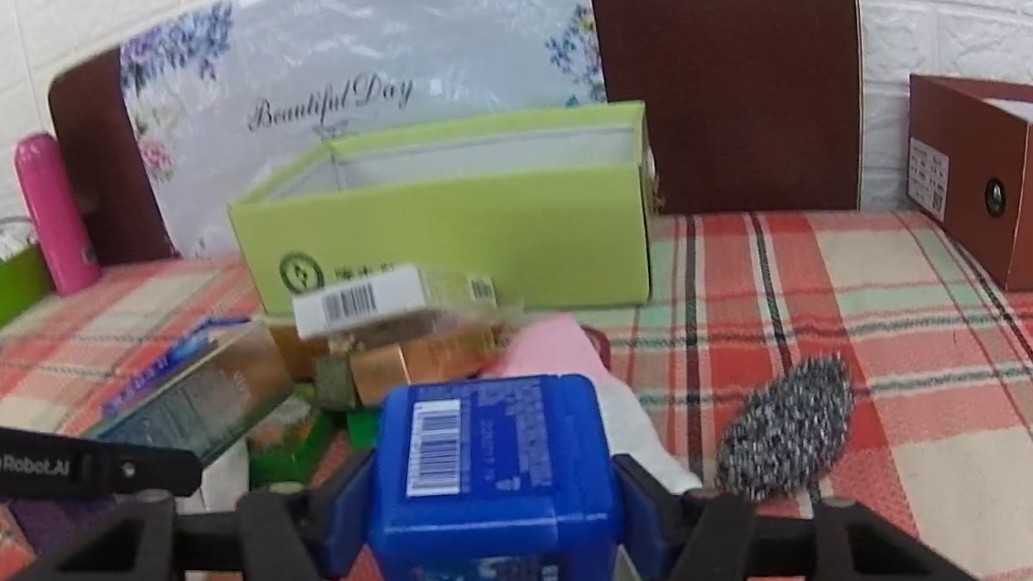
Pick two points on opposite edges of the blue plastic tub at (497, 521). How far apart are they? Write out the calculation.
Real size ≈ 4.7 cm
Edge pixels: (371, 509), (619, 499)
Size in pixels = √((619 − 371)² + (509 − 499)²) = 248 px
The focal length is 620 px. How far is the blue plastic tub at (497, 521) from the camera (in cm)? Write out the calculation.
Distance = focal length × real size ÷ size in pixels = 620 × 4.7 ÷ 248 = 11.8 cm
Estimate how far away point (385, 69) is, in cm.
48.6
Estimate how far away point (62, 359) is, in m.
0.442
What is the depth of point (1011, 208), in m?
0.271
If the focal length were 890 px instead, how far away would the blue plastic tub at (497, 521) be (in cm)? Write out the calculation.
Distance = focal length × real size ÷ size in pixels = 890 × 4.7 ÷ 248 = 16.9 cm
